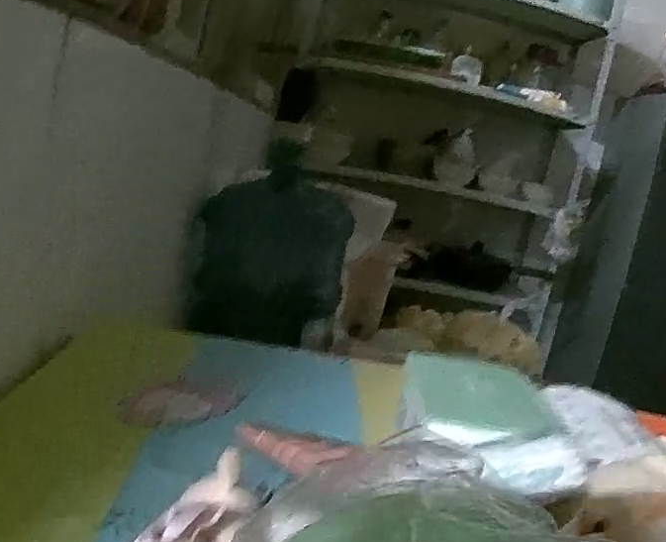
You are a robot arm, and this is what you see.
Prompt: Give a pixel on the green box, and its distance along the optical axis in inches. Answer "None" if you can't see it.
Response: [481, 393], 11.0in

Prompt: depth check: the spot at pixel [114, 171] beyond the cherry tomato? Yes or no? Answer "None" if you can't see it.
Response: None

